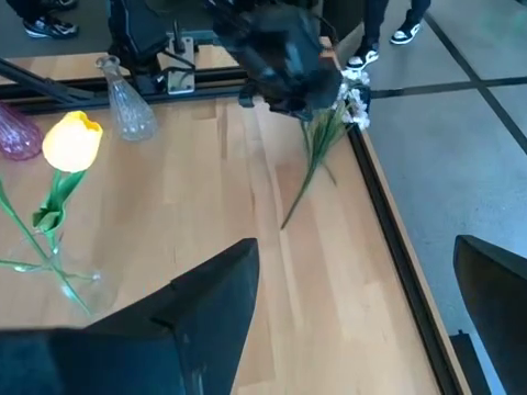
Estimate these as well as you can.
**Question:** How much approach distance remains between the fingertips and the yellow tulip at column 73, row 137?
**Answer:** 6.2 in more.

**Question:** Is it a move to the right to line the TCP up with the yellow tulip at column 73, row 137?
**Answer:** no

